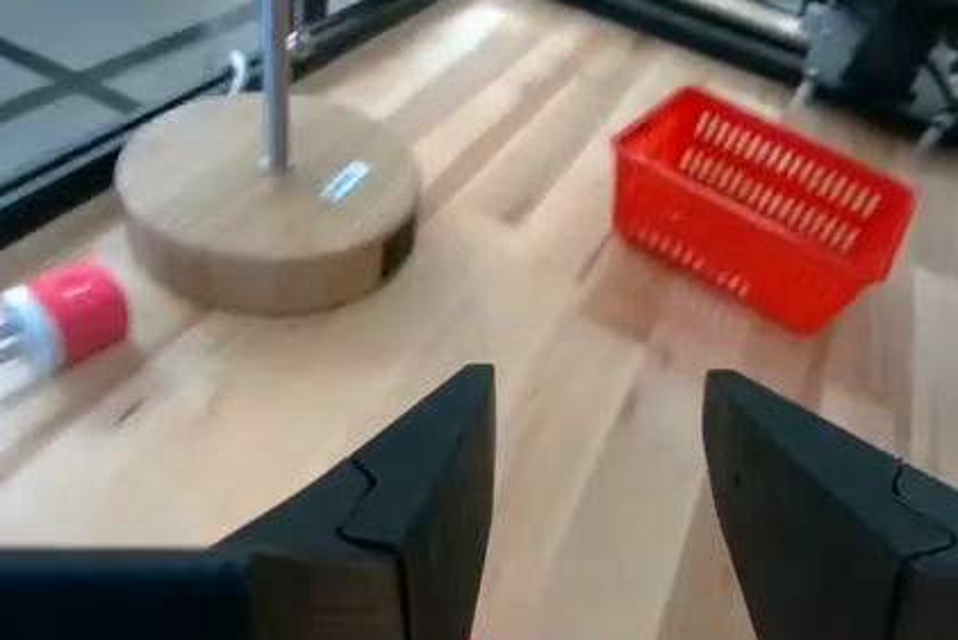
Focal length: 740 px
Would someone be mistaken to describe the basket at <738, 235> as smaller than the red-and-white plug adapter at <64, 310>?
Answer: yes
If the frame stays fixed, which way must the picture move to put the basket at <738, 235> in the centre, right or left?
Answer: left
From a fixed spot the same distance from both, which of the basket at <738, 235> or the red-and-white plug adapter at <64, 310> would need less zoom to fill the frame?
Answer: the basket
